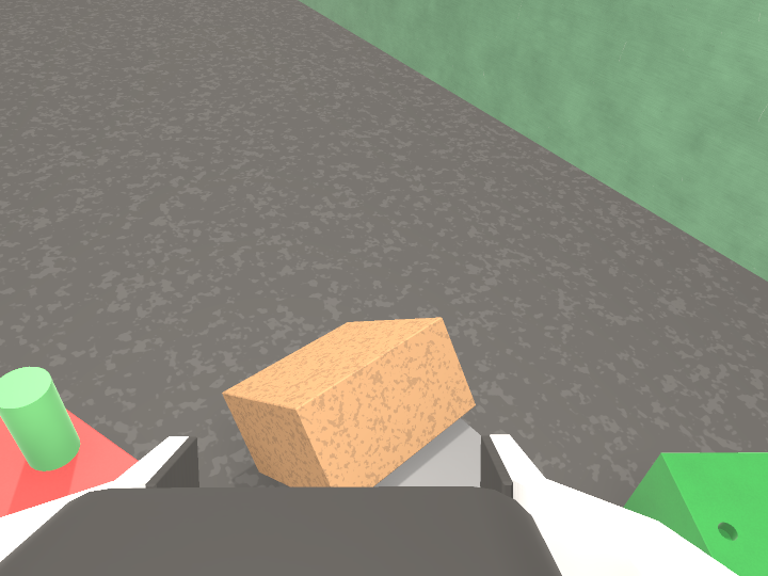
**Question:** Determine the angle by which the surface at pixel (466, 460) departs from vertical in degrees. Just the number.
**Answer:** 90

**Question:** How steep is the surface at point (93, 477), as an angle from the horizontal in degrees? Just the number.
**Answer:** 0

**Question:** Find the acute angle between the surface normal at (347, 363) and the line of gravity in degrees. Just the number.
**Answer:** 39

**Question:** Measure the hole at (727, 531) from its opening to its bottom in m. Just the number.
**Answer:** 0.005

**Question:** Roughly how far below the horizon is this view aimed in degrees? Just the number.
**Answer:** 40

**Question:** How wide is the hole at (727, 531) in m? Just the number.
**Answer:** 0.008

